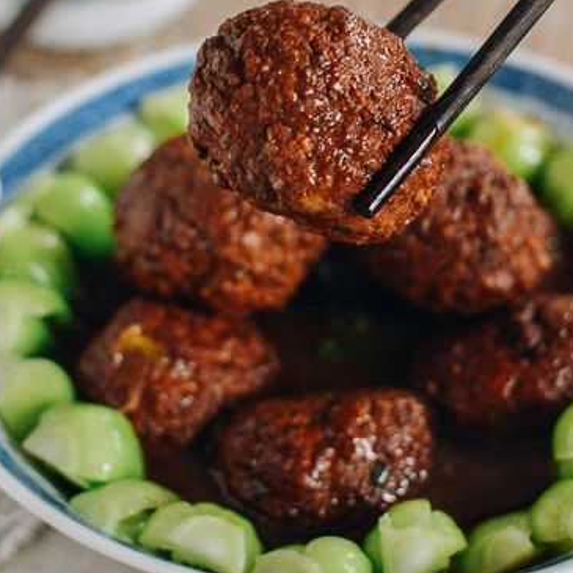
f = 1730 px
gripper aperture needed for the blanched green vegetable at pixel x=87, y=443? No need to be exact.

0.03 m.

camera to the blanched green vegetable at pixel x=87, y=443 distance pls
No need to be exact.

0.44 m.

